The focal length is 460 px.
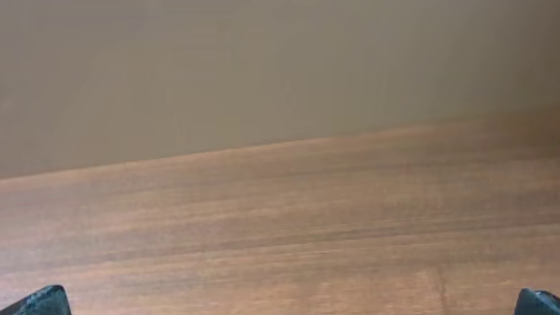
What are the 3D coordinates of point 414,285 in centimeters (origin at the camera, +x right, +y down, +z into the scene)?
(10.6, 10.1, 36.0)

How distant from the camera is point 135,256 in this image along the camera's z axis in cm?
46.5

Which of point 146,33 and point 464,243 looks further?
point 146,33

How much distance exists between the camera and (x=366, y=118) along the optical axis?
0.618 m

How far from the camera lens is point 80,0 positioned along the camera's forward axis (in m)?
0.569

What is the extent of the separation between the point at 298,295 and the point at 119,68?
0.396m

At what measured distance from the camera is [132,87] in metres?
0.619

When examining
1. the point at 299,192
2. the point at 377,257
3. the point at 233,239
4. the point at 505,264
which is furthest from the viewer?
the point at 299,192

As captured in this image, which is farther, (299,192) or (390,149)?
(390,149)

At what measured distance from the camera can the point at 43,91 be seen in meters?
0.631

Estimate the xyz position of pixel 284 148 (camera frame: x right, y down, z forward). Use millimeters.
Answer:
(7, -13, 630)

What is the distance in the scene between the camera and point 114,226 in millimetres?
523

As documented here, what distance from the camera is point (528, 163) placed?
1.596 feet

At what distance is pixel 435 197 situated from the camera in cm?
46.0

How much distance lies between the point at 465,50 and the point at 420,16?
0.075 meters

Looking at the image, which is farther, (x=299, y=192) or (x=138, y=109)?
(x=138, y=109)

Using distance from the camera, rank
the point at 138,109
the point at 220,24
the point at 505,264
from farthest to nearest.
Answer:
the point at 138,109 → the point at 220,24 → the point at 505,264

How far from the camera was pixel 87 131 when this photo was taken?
0.655 m

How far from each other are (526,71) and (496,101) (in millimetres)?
52

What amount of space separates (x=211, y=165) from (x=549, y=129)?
43.0cm

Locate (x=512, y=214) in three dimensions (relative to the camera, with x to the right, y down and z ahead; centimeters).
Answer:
(21.5, 5.3, 41.5)

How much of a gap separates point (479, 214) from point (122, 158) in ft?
1.592

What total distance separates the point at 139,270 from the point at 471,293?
0.293 m
